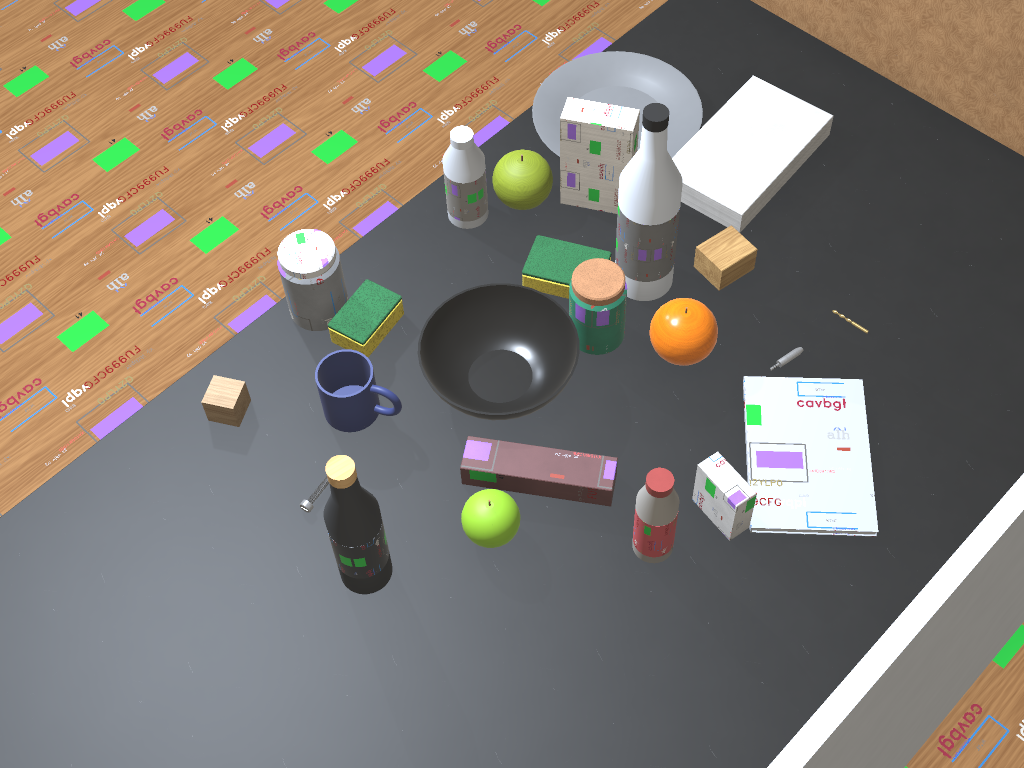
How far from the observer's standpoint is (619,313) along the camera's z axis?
5.621 feet

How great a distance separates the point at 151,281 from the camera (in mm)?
2794

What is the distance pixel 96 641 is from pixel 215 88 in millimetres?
1796

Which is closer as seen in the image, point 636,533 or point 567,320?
point 636,533

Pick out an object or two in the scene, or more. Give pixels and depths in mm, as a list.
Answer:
- book (809, 456): 1668 mm
- jar (311, 278): 1720 mm

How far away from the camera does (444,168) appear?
5.978 ft

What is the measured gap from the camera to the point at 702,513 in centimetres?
164.3

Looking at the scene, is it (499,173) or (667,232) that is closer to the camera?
(667,232)

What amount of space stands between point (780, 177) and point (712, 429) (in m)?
0.400

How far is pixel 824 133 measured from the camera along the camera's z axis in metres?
1.951

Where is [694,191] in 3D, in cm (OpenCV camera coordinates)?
(24.3, -25.7, 187.7)

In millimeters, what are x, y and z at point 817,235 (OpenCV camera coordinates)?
(406, -198, 1872)

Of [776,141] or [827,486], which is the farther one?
[776,141]

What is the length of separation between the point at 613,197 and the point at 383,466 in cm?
49.0

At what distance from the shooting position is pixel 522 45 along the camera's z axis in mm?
3142

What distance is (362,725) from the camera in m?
1.510

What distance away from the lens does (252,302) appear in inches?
108.54

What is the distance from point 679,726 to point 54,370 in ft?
5.336
